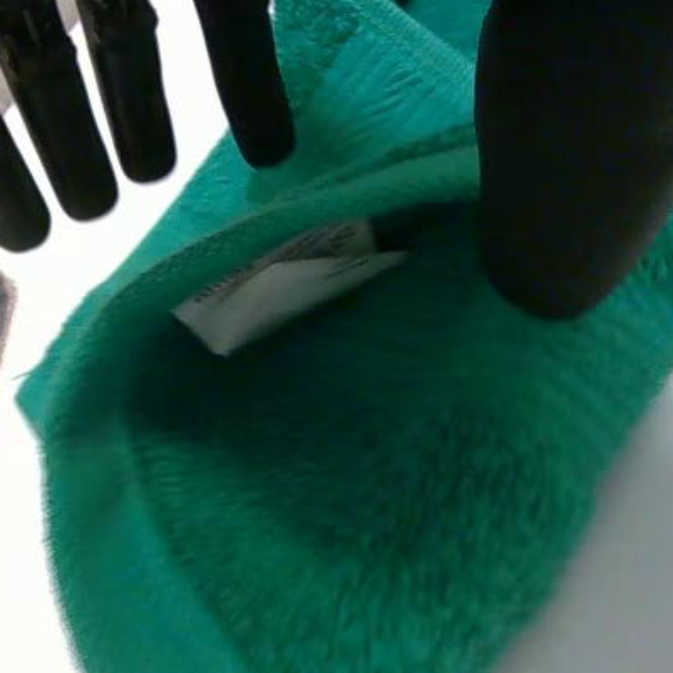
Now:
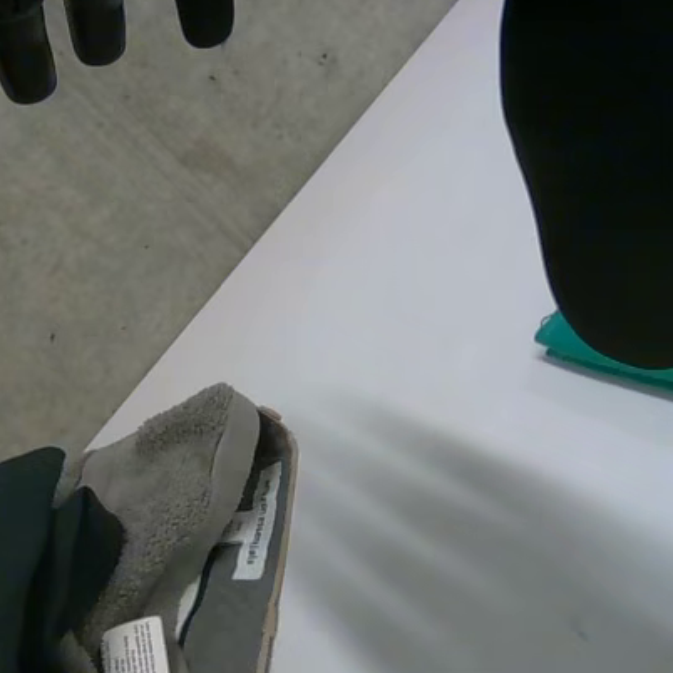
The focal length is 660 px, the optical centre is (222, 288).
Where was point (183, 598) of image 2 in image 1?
out of view
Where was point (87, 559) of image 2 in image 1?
out of view
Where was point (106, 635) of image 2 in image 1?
out of view
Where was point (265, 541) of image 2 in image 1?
out of view
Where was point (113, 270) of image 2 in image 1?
out of view
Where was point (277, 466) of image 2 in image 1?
out of view
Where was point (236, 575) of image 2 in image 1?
out of view
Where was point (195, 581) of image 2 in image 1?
out of view
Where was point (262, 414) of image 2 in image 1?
out of view
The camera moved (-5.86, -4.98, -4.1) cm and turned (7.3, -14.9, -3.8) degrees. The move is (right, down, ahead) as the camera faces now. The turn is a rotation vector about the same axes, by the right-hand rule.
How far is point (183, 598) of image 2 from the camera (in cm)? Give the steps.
Same point in image 1: out of view, so can't triangulate
Estimated depth: about 32.4 cm
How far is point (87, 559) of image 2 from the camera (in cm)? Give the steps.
Same point in image 1: out of view, so can't triangulate
Estimated depth: about 28.4 cm
